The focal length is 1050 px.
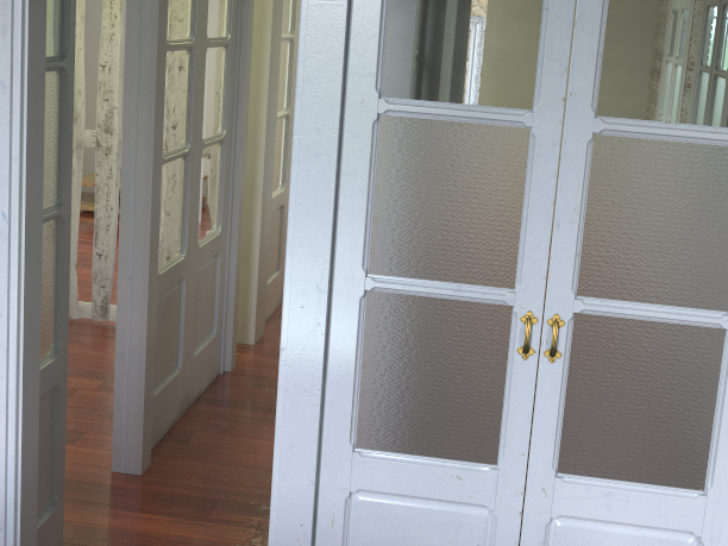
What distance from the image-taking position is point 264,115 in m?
5.39

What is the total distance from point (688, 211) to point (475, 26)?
2.14 ft

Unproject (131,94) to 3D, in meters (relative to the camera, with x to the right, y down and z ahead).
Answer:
(-0.83, -0.64, 3.78)

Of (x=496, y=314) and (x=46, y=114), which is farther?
(x=46, y=114)

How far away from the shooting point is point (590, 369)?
2.54 m

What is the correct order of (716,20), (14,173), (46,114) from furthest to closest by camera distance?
(46,114) > (14,173) > (716,20)

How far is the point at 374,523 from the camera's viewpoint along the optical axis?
2.72 metres

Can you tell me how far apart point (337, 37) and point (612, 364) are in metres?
1.02

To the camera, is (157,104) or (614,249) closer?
(614,249)

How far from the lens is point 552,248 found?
97.2 inches

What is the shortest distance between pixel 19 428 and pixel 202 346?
2.09 metres

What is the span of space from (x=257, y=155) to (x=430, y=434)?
121 inches

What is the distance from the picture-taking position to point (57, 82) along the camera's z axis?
9.89ft

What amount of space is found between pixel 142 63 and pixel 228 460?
1610 mm

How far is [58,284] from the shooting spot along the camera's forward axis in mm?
3193

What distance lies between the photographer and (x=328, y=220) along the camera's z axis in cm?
253

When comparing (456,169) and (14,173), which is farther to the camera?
(14,173)

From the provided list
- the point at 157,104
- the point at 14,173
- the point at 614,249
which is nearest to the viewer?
the point at 614,249

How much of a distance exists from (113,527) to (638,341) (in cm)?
207

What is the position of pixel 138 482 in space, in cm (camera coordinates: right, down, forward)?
(-84, 78, 407)

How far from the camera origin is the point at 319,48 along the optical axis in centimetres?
243

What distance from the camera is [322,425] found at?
2.69 meters

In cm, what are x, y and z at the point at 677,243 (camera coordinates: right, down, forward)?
(73, -7, 243)
